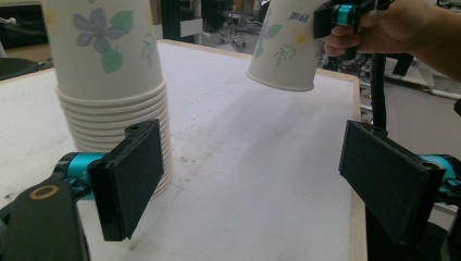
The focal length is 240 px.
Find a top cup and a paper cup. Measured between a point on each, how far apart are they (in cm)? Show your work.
Top cup: at (101, 35), depth ≈ 12.9 cm
Paper cup: at (285, 56), depth ≈ 20.8 cm
Difference in the image plane ≈ 12.0 cm
Depth difference = 20.8 - 12.9 = 7.9 cm
Distance = √(difference in the image plane² + depth difference²) = √(12.0² + 7.9²) = 14.4 cm
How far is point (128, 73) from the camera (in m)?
0.143
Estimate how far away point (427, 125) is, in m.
1.795
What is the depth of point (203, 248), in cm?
16.8
